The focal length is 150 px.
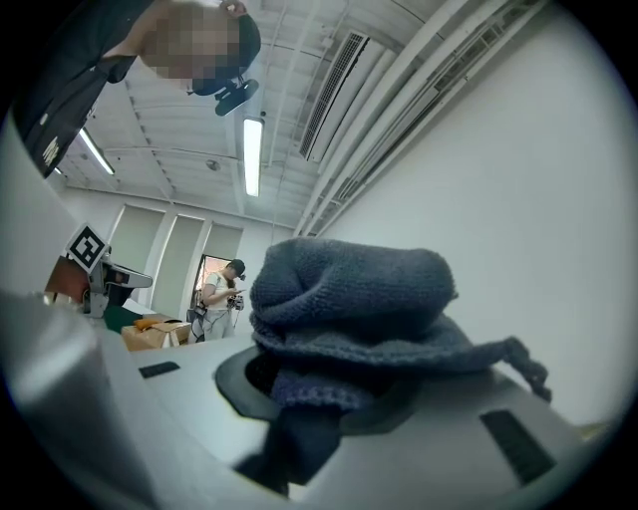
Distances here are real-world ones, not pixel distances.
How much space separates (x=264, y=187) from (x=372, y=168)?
1667 mm

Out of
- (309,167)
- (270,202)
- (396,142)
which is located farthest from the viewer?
(270,202)

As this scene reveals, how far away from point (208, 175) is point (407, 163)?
2.755 metres

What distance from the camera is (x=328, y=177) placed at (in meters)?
1.561

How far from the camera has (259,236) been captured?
2912 millimetres

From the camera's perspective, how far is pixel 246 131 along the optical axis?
1077 mm

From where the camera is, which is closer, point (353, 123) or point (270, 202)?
point (353, 123)

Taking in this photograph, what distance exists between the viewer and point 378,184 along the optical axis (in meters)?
1.443

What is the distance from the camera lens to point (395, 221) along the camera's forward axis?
45.34 inches

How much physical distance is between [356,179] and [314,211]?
0.895 m

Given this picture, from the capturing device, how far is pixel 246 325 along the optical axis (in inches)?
91.68

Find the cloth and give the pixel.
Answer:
(349, 298)

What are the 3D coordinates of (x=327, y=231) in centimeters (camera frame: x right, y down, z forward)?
(5.4, -35.8, 262.1)

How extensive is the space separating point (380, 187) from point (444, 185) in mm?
709

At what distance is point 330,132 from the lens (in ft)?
3.928

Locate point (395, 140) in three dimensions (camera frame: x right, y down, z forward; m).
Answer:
(0.655, -1.031, 1.145)

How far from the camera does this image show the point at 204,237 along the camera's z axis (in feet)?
8.364

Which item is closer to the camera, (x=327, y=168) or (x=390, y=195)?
(x=390, y=195)
